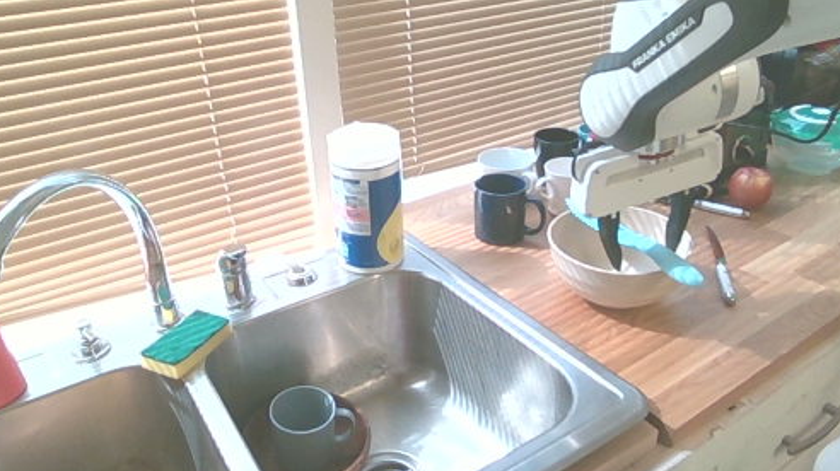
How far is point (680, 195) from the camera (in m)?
0.852
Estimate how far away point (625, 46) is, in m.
0.738
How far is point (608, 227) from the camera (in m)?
0.837
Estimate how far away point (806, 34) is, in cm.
49.3
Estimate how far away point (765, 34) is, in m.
0.498
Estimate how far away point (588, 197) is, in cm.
79.9
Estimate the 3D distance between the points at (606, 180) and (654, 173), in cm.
6.5
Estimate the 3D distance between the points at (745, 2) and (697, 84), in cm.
9.0
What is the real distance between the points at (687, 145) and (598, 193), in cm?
11.9
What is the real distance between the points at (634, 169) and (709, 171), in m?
0.110
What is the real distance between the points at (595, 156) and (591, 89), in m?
0.154
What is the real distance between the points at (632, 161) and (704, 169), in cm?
11.0
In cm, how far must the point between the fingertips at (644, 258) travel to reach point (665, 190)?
10.9
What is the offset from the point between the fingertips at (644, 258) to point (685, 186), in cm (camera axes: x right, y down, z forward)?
3.2, -9.5, -5.1
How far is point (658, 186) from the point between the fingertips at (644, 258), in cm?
11.5
